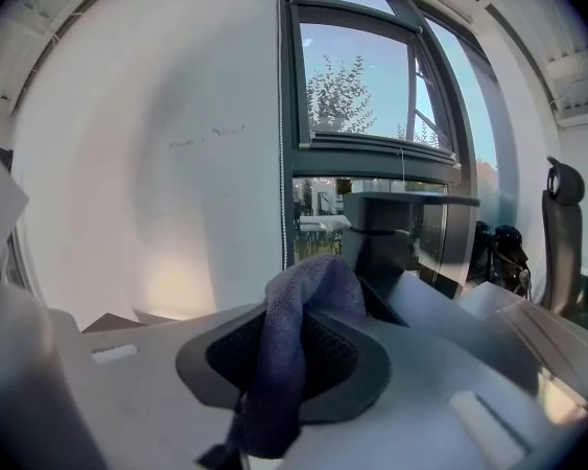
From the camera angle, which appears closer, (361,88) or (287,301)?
(287,301)

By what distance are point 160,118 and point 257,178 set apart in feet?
0.608

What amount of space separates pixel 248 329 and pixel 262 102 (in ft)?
0.775

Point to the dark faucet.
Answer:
[380, 244]

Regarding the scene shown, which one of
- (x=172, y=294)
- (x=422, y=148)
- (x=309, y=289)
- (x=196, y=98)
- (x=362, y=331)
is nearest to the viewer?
(x=362, y=331)

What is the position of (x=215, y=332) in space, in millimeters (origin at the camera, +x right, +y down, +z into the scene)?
(-37, 48, 65)

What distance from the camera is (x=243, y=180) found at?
181 millimetres

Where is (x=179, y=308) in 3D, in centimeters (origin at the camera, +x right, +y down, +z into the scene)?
(-18.7, 12.4, 21.2)

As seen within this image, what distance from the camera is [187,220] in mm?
186

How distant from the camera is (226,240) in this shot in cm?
19.5

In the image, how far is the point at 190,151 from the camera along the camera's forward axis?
168mm

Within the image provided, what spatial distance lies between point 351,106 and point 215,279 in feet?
2.345

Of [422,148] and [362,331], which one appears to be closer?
[362,331]

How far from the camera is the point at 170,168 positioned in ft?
0.559

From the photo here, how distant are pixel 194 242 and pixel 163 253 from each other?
6.1 centimetres

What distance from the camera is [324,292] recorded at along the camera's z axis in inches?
3.92

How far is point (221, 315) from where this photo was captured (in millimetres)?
81

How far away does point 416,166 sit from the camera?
1.511 ft
